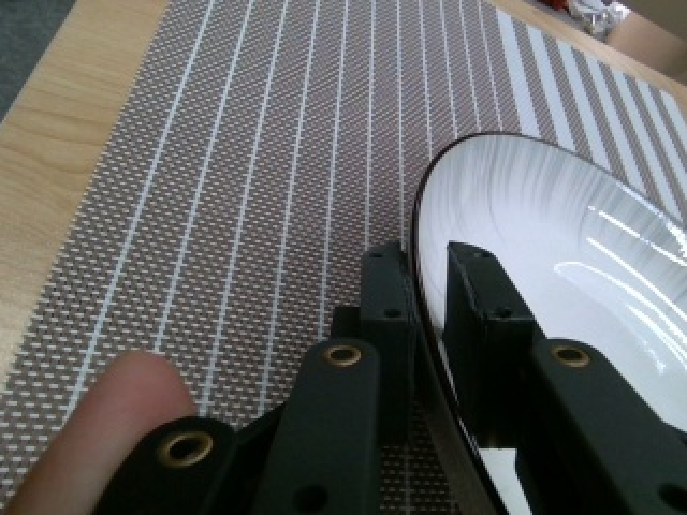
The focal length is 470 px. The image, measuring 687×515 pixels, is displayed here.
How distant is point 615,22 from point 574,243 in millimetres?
2422

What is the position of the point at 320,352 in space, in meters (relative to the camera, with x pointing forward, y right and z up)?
(0.071, -0.003, -0.014)

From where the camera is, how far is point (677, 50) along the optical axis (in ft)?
5.409

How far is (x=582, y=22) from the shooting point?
2.059 metres

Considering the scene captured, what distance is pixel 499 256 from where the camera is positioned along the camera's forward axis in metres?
0.158

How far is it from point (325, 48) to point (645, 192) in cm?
17.2

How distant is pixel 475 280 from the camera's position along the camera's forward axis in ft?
0.277

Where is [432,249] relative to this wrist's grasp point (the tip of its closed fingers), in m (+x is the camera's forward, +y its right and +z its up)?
(0.015, 0.005, 0.010)

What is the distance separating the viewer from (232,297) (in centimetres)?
12.1

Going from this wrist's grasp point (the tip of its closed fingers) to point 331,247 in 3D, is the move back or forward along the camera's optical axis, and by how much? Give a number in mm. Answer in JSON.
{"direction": "forward", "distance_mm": 27}

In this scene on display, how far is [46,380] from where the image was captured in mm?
100

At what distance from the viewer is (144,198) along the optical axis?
0.126 meters

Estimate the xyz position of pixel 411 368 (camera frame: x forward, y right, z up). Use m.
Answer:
(0.077, 0.011, -0.018)

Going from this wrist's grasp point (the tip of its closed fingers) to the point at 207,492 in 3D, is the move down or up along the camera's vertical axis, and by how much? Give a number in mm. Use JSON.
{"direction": "down", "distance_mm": 18}

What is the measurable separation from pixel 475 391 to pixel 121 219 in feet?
0.312

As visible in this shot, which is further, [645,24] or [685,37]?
[645,24]

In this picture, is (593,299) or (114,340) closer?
(114,340)

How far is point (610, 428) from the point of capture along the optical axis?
0.053m

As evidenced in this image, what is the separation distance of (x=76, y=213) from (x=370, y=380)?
91 mm

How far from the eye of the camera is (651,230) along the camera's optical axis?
0.572 feet

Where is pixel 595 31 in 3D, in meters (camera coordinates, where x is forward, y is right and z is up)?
(2.049, 1.168, 1.050)

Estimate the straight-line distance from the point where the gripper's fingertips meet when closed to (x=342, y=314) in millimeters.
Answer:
36

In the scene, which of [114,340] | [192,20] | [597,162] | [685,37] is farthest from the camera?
[685,37]

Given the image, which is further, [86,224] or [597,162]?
[597,162]

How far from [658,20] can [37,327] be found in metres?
1.957

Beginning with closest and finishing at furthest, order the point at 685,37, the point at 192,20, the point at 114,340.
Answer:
the point at 114,340 → the point at 192,20 → the point at 685,37

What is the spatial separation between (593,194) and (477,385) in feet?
0.432
